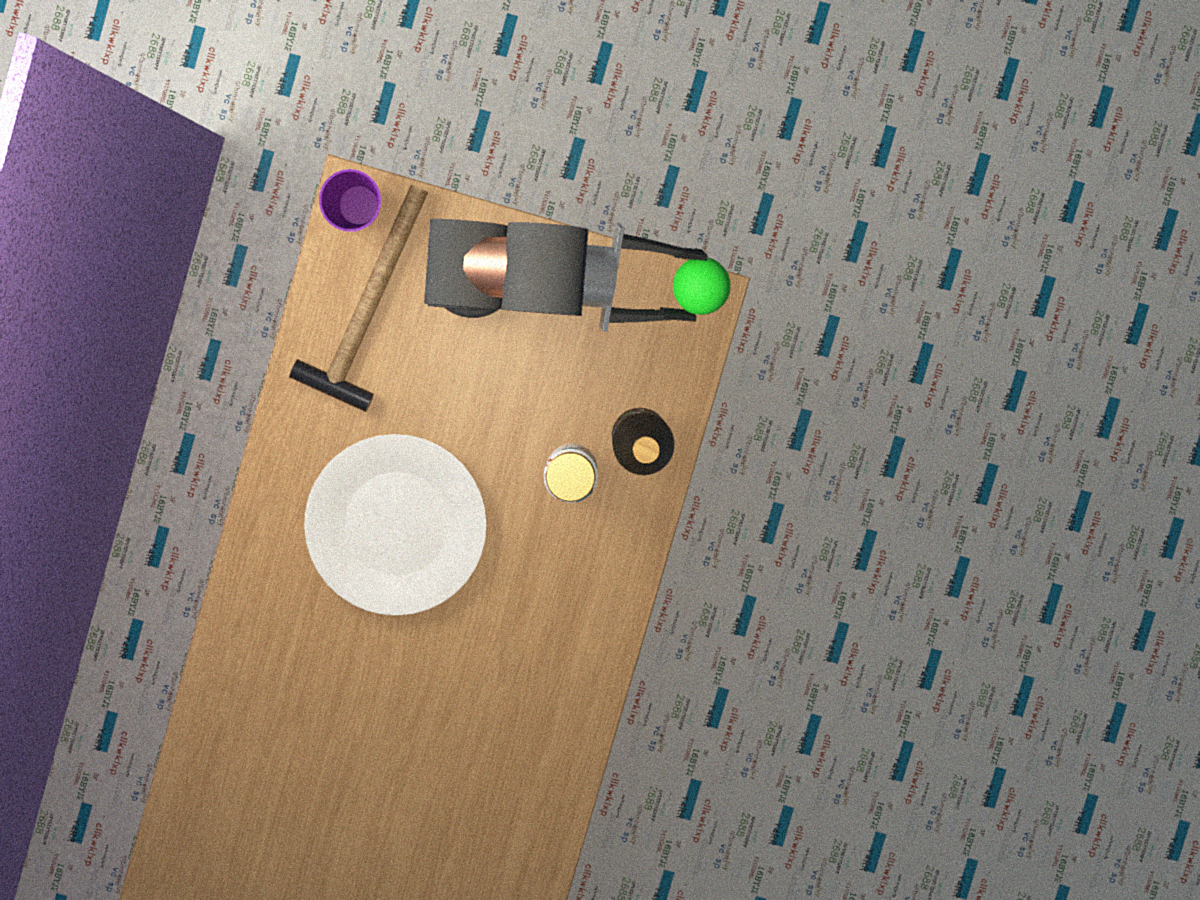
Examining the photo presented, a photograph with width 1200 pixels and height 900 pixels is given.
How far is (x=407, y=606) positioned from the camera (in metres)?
2.468

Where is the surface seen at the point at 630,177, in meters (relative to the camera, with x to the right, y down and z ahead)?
(0.050, -0.447, 3.061)

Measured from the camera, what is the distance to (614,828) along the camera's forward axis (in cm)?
312.8

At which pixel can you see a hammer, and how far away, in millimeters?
[363,314], 2436 millimeters

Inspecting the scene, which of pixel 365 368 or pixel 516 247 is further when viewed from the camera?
pixel 365 368

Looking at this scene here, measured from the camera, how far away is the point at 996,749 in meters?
3.121

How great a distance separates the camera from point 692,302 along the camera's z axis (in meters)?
2.125

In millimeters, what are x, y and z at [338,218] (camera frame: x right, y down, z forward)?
(-338, -299, 2413)

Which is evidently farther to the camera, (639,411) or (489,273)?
(639,411)

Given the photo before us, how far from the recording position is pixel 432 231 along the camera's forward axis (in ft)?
6.744

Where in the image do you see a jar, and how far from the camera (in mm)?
(571, 473), 2331 mm

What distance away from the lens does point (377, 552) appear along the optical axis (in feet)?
8.128

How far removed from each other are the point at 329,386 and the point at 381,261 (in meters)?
0.177

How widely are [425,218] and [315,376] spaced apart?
25.3 cm

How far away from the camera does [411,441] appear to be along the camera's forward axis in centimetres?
245.3

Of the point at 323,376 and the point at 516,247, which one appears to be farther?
the point at 323,376

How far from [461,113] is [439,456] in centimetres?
81.8

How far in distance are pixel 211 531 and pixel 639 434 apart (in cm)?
111.3

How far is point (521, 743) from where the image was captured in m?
2.498
